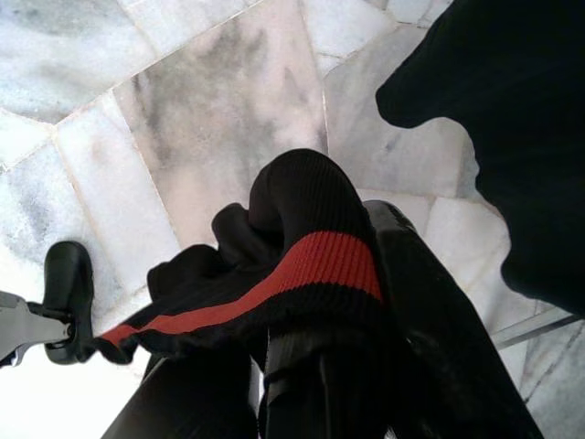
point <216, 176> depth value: 627 millimetres
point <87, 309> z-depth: 594 millimetres
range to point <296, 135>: 642 millimetres
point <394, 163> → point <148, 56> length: 461 millimetres
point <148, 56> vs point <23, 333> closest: point <23, 333>
